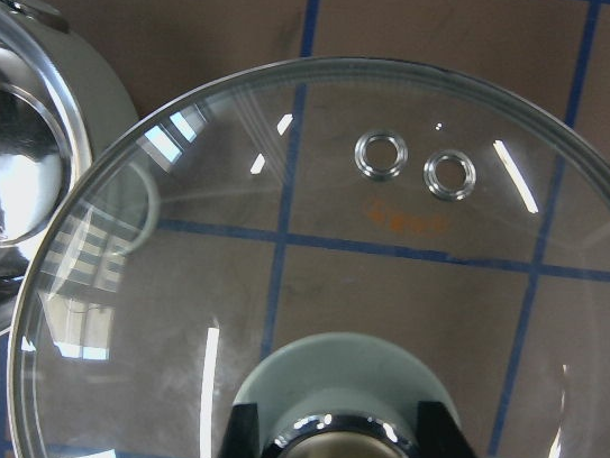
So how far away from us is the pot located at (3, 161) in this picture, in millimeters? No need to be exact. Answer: 421
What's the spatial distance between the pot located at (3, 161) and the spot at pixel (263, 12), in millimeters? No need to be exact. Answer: 245
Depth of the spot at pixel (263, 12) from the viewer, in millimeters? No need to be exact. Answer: 432
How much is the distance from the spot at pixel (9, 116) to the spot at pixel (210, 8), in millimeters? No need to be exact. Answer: 184
